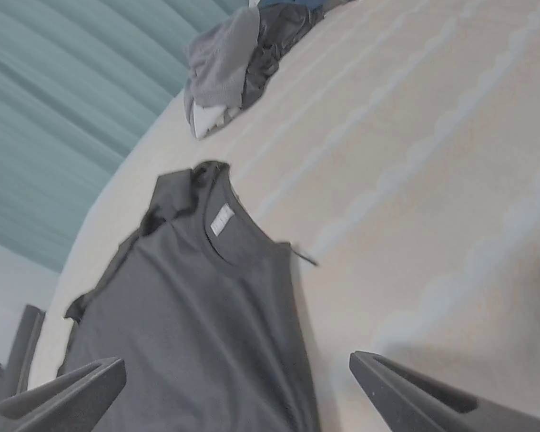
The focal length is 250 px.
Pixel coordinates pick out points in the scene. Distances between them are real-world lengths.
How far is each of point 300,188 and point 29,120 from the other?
2020 mm

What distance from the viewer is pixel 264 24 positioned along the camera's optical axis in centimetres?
38.1

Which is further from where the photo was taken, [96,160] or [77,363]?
[96,160]

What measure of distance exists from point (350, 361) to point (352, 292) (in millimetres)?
50

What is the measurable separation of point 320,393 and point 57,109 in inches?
77.37

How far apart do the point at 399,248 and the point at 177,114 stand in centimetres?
86.7

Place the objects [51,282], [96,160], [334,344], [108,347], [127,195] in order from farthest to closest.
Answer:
[51,282]
[96,160]
[127,195]
[108,347]
[334,344]

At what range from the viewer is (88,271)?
22.22 inches

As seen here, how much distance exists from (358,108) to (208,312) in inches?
8.77

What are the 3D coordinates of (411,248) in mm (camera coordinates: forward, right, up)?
(128, 78, -16)

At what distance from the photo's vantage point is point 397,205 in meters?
0.147

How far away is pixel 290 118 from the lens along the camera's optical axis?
0.281m

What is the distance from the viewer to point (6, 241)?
5.192ft

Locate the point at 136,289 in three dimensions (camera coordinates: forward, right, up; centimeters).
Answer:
(30.7, -18.9, -10.3)

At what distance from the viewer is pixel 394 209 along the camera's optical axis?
0.147 m

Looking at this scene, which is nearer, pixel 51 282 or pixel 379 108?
pixel 379 108

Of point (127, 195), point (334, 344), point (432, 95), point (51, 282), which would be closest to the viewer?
point (334, 344)

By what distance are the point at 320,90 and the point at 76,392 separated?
322 millimetres

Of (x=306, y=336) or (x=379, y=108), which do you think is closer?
(x=306, y=336)

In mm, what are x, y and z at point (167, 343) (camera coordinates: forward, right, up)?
(205, -96, -122)

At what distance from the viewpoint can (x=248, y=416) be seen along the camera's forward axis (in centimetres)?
11.8

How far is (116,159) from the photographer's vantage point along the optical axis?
1567 mm

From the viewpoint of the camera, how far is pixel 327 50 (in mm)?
320
